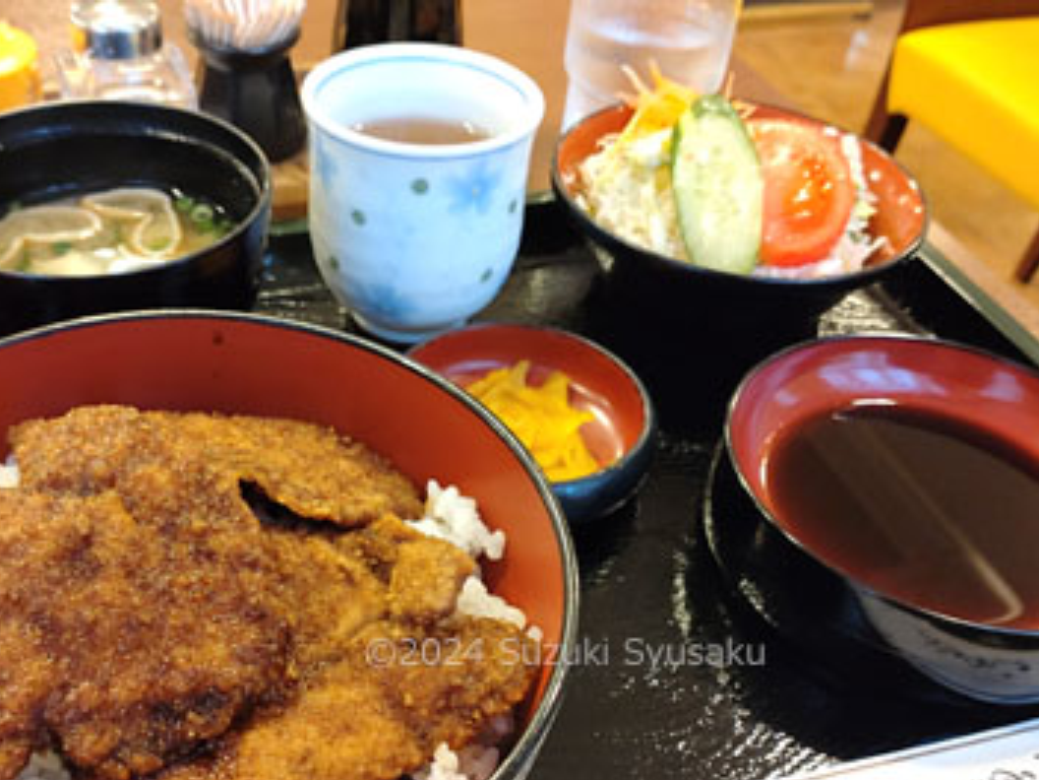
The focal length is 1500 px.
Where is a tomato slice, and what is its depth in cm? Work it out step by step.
Pixel: (801, 190)
Edges: (795, 122), (807, 261)
Size in pixels = √((807 − 795)² + (261 − 122)²) = 140 px
Physical size ≈ 4.7 cm
Depth = focal length × physical size / size in pixels = 1500 × 4.7 / 140 = 50.4 cm
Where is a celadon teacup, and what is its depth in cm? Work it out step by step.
Pixel: (417, 190)
Edges: (405, 341), (426, 45)
Size in pixels = √((426 − 405)² + (341 − 45)²) = 297 px
Physical size ≈ 8.6 cm
Depth = focal length × physical size / size in pixels = 1500 × 8.6 / 297 = 43.4 cm
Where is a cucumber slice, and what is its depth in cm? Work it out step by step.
Pixel: (718, 187)
Edges: (703, 96), (730, 270)
Size in pixels = √((730 − 703)² + (270 − 96)²) = 176 px
Physical size ≈ 5.7 cm
Depth = focal length × physical size / size in pixels = 1500 × 5.7 / 176 = 48.6 cm
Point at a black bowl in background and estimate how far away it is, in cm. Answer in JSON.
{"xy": [72, 172], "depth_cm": 45.0}
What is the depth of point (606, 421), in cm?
42.8
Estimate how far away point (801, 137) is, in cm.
52.7
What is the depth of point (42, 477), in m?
0.340
